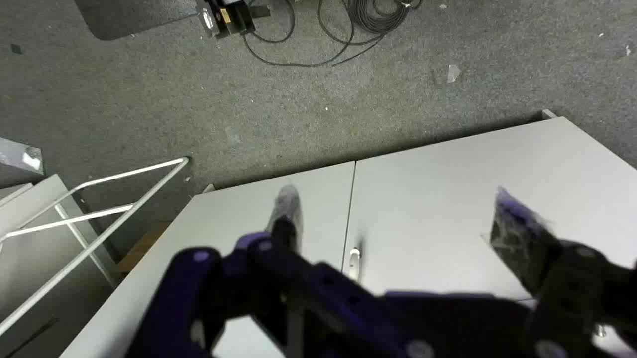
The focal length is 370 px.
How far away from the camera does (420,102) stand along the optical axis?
3.715 feet

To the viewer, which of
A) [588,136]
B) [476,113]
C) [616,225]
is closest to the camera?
[616,225]

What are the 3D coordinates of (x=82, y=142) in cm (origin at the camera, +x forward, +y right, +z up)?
(138.3, -90.2, 13.8)

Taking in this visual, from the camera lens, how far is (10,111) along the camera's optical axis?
1371 mm

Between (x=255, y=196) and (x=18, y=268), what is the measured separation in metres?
0.934

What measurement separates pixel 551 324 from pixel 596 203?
0.702m

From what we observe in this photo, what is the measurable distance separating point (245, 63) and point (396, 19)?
1.577ft

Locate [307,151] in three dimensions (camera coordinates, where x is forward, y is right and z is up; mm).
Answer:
(1256, -48, 95)

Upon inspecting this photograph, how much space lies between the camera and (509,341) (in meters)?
0.081

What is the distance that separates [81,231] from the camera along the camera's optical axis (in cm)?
150.5

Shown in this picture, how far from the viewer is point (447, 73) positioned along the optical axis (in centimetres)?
108.5

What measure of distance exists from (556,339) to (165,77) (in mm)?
1328

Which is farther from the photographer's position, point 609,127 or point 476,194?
point 609,127

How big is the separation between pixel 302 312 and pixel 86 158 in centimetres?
159.8

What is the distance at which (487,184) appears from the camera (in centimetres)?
78.6

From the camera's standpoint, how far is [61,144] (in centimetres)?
140.3

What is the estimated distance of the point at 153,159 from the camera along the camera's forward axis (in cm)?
136.4

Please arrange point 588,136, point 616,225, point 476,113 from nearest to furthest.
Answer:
point 616,225
point 588,136
point 476,113

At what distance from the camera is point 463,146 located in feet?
3.197

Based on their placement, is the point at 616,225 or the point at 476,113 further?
the point at 476,113

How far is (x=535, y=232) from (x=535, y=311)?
59 millimetres

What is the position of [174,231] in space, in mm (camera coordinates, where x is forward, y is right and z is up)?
(1093, -439, -157)

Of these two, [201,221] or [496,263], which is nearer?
[496,263]
